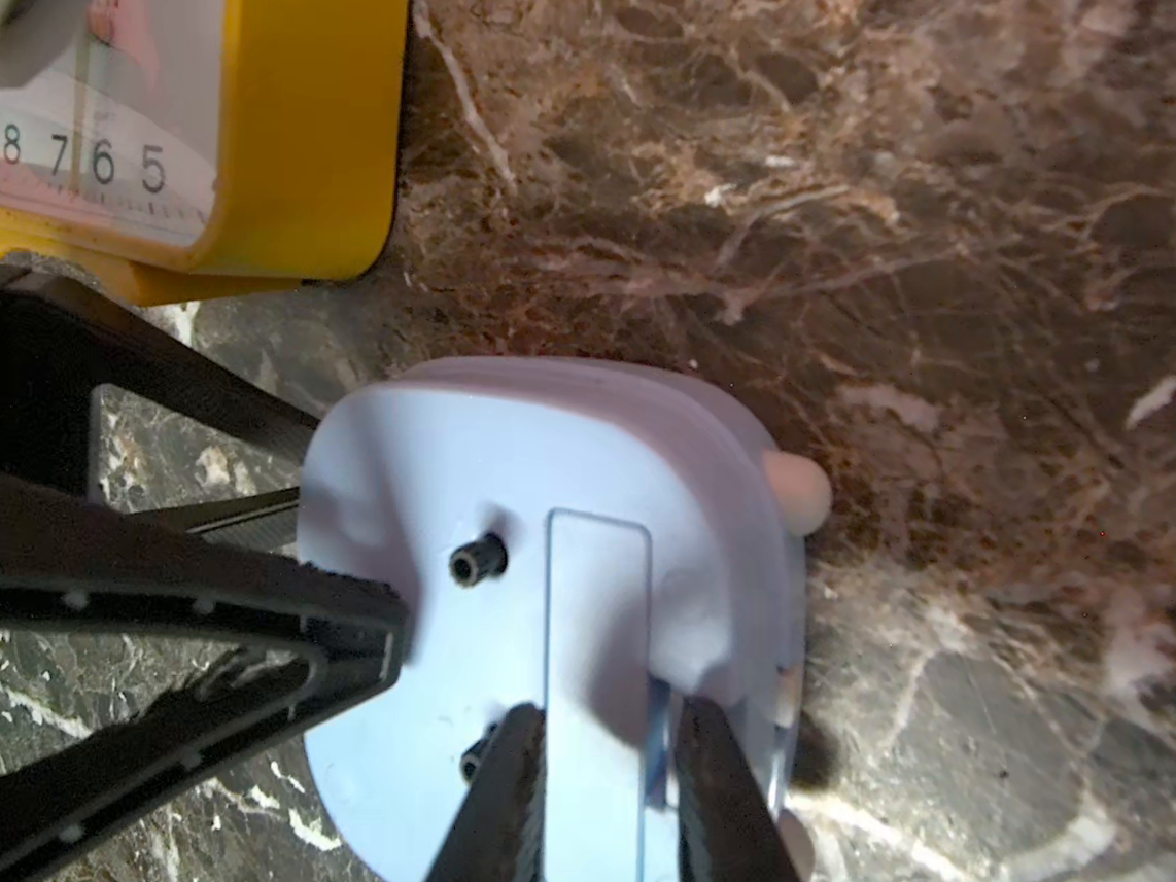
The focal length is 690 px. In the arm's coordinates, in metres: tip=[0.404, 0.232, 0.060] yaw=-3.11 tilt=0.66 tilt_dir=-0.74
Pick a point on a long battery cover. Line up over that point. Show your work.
Long battery cover: at (592, 667)
Going straight down, the gripper lands at: (625, 715)
Error right in the image ≈ -0.006 m
Error up in the image ≈ 0.005 m
Image right, in the arm's axes = (cos(yaw), sin(yaw)) = (cos(-3.11), sin(-3.11)) = (-1.000, -0.032)
Image up, in the arm's axes = (-sin(yaw), cos(yaw)) = (0.032, -1.000)
Move = error right × image right + error up × image up = -0.006 × (-1.000, -0.032) + 0.005 × (0.032, -1.000) = (0.006, -0.005) m
New position = tip + move = (0.404, 0.232) + (0.006, -0.005) = (0.410, 0.227) m
Length of the move = √(0.006² + (-0.005)²) = 0.008 m
Lined up to begin with (within 0.02 m)? 0.008 < 0.02, so yes
